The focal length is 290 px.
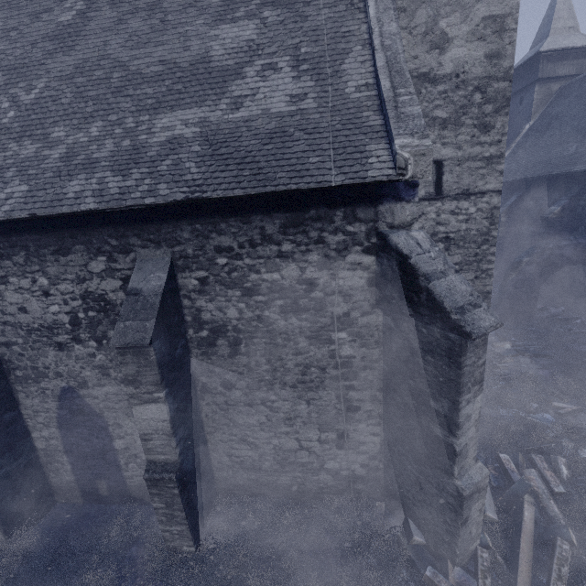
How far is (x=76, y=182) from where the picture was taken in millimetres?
5000

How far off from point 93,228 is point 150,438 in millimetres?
3886

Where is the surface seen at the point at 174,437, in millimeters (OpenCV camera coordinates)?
(-2088, 2540, 5160)

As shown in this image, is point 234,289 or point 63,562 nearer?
point 234,289

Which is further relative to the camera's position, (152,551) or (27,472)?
(27,472)

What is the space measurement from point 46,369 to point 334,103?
25.7 ft

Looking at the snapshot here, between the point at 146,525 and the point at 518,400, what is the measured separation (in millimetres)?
10728

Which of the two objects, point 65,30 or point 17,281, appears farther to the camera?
point 65,30

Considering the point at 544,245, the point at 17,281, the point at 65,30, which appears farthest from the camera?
the point at 544,245

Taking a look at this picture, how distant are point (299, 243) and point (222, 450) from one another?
15.9 ft

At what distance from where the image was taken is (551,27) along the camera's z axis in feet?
67.4

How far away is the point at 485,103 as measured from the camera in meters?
6.20

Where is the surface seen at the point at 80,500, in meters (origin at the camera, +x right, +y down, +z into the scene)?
(-5.32, 5.19, 7.33)

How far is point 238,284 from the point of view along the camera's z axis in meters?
5.34

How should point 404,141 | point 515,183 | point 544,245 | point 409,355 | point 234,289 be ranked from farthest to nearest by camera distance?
point 515,183 → point 544,245 → point 234,289 → point 409,355 → point 404,141

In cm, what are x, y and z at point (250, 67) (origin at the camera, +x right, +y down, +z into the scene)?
(-80, -423, 549)

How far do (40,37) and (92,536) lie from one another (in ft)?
36.0

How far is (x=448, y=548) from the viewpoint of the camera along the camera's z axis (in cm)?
498

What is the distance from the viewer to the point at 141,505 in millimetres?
7148

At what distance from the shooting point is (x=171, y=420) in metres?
5.09

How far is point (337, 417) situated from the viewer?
5926 millimetres

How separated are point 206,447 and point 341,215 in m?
5.61

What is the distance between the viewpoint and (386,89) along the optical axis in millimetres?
4598
